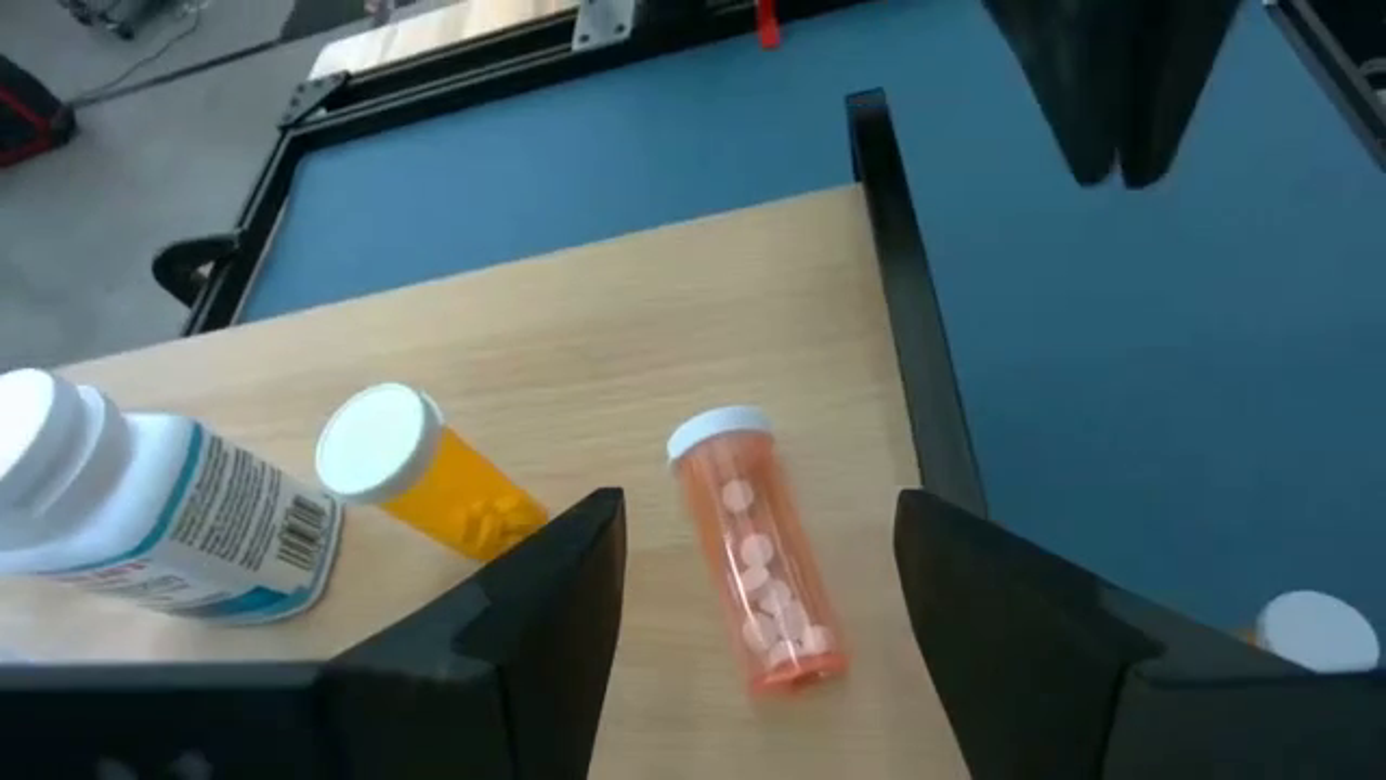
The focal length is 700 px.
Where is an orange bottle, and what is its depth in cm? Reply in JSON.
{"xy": [423, 469], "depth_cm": 13.8}
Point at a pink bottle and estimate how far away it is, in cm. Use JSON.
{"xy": [756, 568], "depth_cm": 16.0}
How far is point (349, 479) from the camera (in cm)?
13.4
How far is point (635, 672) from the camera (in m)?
0.16
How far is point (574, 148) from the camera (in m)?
0.52
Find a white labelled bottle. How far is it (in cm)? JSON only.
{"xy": [150, 499], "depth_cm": 15.2}
